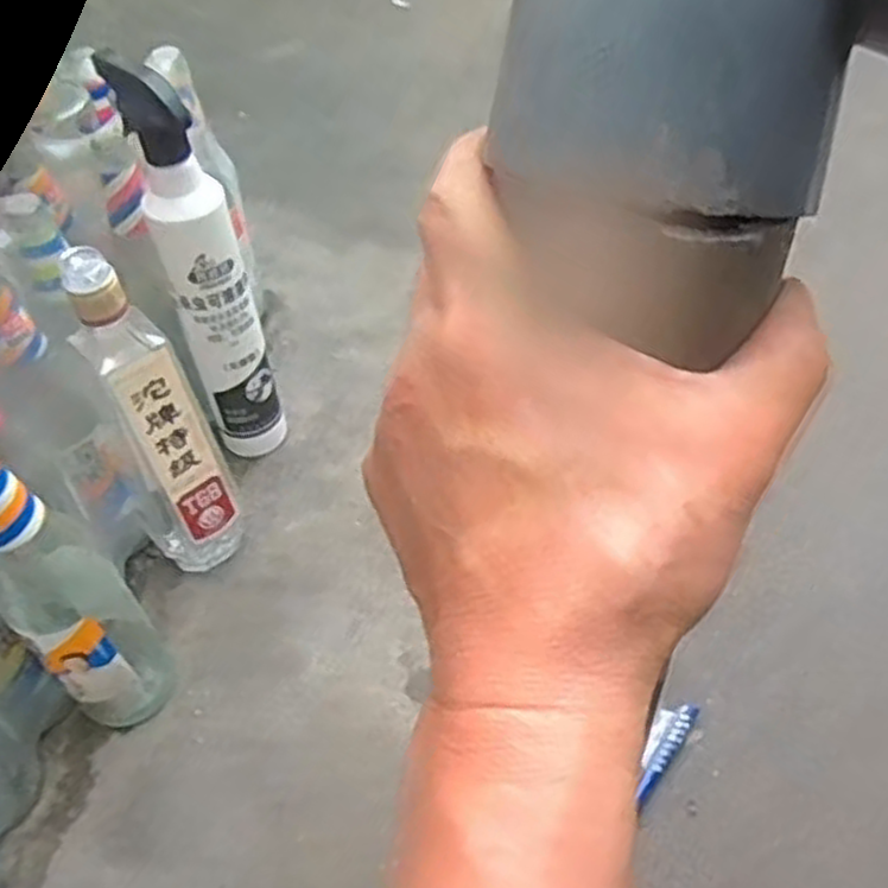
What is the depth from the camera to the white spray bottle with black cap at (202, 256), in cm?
67.4
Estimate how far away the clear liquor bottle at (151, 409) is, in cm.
61.6
